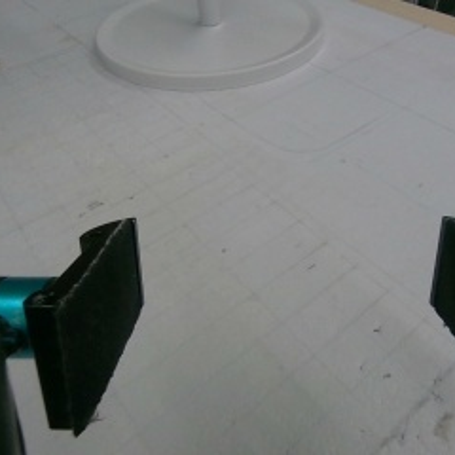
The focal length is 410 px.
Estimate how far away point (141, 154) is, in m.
0.267
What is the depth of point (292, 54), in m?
0.331
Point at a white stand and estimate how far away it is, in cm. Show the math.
Pixel: (173, 52)
Opposite edges: (97, 45), (319, 45)
Apparent size = 319 - 97 = 222 px
True size ≈ 19.3 cm
Distance from the camera = focal length × true size / apparent size = 410 × 19.3 / 222 = 35.6 cm
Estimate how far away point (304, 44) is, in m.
0.341
